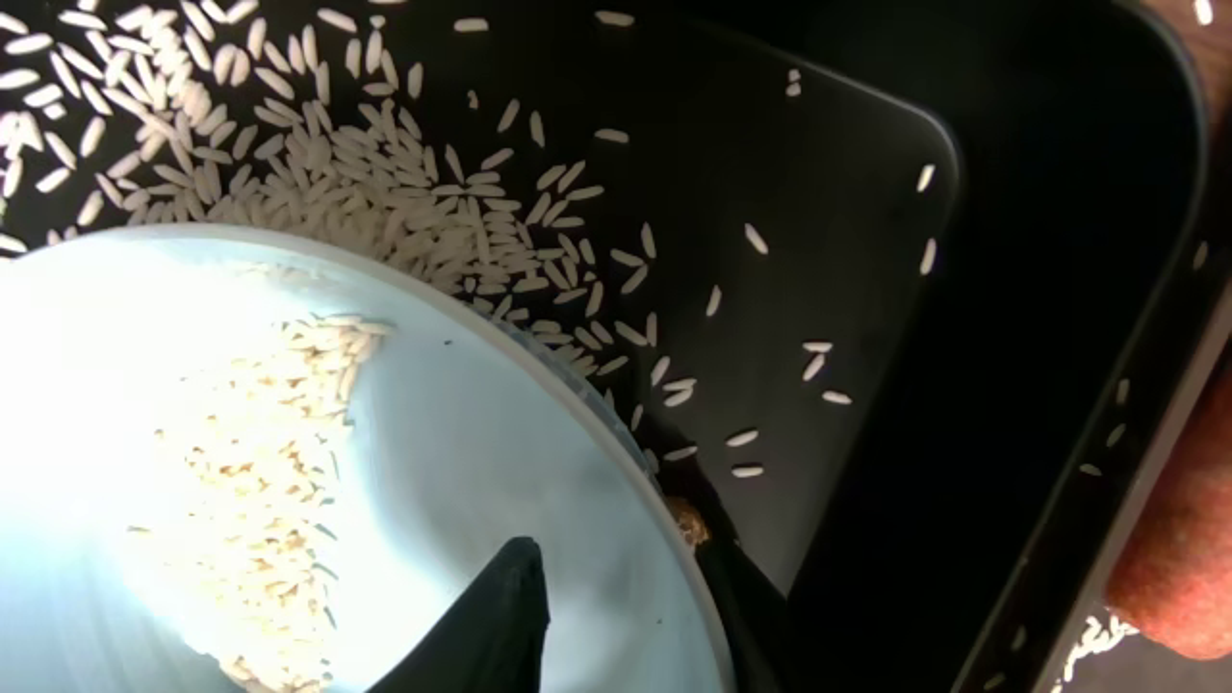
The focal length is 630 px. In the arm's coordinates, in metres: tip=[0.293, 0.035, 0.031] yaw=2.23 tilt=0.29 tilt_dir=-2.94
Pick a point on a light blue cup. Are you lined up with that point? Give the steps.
Light blue cup: at (493, 459)
Where the gripper would land: (604, 525)
Error right in the image ≈ -0.020 m
Error up in the image ≈ 0.009 m
Image right, in the arm's axes = (cos(yaw), sin(yaw)) = (cos(2.23), sin(2.23)) = (-0.612, 0.790)
Image up, in the arm's axes = (-sin(yaw), cos(yaw)) = (-0.790, -0.612)
Move = error right * image right + error up * image up = -0.020 * (-0.612, 0.790) + 0.009 * (-0.790, -0.612) = (0.005, -0.021) m
Goal = tip + move = (0.293, 0.035) + (0.005, -0.021) = (0.298, 0.014) m
Length of the move = sqrt(0.005^2 + (-0.021)^2) = 0.022 m
Lined up (within 0.02 m)? 0.022 >= 0.02, so no
